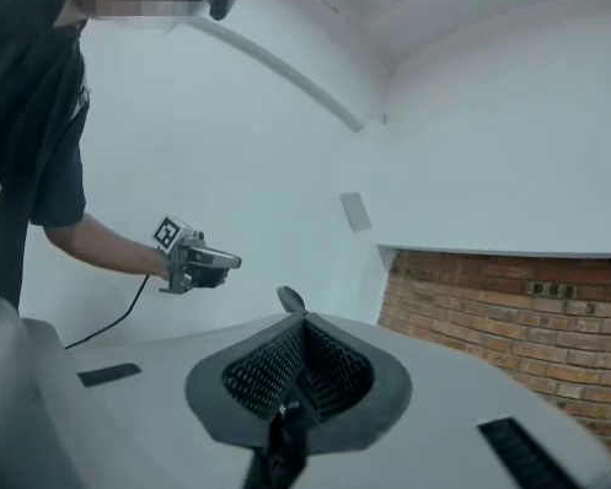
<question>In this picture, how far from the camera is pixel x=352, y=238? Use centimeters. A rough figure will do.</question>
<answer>108 cm.</answer>
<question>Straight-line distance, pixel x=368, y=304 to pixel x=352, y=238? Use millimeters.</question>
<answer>382 mm.</answer>
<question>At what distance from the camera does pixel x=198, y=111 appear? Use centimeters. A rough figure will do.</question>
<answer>63 cm.</answer>
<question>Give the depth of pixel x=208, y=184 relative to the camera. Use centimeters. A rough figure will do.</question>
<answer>69 cm.</answer>
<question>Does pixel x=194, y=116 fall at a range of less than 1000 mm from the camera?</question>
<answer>Yes.</answer>
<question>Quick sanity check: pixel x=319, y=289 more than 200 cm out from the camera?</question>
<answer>No.</answer>
